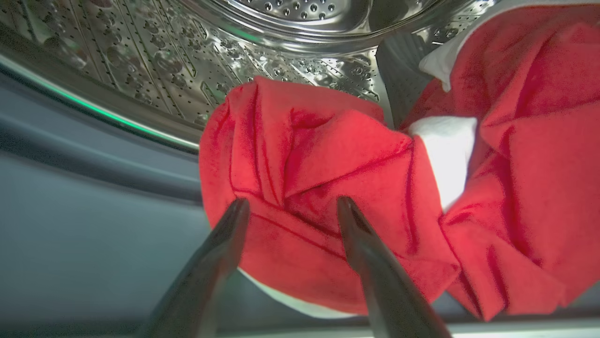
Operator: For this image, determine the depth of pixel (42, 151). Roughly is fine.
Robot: about 9cm
